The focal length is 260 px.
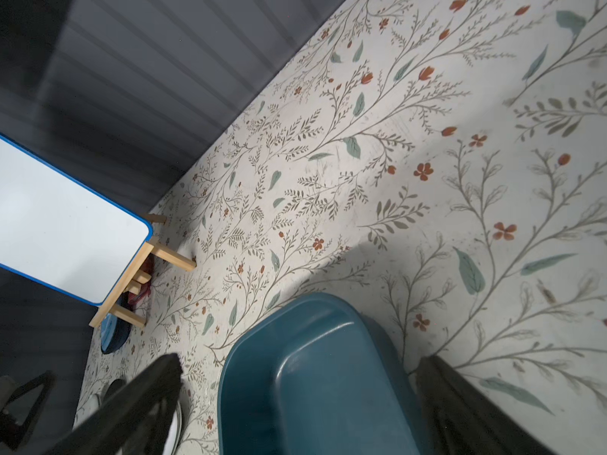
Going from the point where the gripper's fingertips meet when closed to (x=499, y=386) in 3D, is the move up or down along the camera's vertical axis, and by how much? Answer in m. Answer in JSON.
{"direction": "down", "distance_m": 0.046}

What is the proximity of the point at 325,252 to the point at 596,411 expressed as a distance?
207mm

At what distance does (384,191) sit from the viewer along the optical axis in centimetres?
25.8

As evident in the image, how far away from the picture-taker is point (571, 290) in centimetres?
15.8

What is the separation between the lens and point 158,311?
0.500m

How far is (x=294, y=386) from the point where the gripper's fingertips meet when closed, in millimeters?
187

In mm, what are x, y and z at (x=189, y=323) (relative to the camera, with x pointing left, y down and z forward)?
(188, 147, 419)

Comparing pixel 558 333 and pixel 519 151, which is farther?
pixel 519 151

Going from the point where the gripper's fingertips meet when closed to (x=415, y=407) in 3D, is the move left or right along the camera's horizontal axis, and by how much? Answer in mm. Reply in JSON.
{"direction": "right", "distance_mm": 77}

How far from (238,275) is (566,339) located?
0.332 metres

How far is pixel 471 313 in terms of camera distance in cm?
18.6

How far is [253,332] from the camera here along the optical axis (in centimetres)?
22.8

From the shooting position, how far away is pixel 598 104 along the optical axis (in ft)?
0.568

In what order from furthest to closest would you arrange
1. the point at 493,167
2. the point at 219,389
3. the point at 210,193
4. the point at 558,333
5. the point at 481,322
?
the point at 210,193
the point at 219,389
the point at 493,167
the point at 481,322
the point at 558,333

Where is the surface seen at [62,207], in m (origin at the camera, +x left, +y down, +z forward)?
(0.347, -0.027, 0.362)

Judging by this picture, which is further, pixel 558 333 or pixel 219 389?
pixel 219 389

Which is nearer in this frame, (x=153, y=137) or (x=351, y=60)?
(x=351, y=60)

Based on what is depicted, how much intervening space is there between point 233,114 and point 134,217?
295 mm

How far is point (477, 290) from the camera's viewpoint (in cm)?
18.8

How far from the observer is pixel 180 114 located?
1.747ft

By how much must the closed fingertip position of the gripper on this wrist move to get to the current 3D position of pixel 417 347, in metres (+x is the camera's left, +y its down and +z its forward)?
(-0.089, 0.038, 0.105)

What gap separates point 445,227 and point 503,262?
1.78 inches

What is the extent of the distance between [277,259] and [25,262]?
0.415 meters

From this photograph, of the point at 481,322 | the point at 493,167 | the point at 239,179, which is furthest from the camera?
the point at 239,179

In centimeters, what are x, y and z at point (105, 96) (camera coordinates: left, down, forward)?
(37.5, -23.2, 47.5)

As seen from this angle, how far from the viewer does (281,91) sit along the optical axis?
0.437 meters

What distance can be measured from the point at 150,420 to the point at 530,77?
31.0 cm
